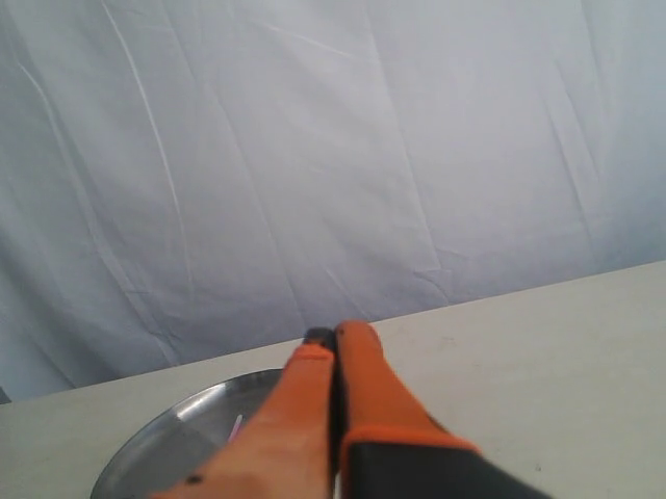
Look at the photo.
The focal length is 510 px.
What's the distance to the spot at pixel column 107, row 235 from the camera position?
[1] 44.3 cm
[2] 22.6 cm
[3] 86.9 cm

3

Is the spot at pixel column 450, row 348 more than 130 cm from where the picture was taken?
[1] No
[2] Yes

1

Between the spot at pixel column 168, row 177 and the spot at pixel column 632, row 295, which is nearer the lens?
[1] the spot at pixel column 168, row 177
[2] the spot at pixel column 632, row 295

2

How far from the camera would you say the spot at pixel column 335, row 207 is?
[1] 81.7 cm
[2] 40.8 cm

1

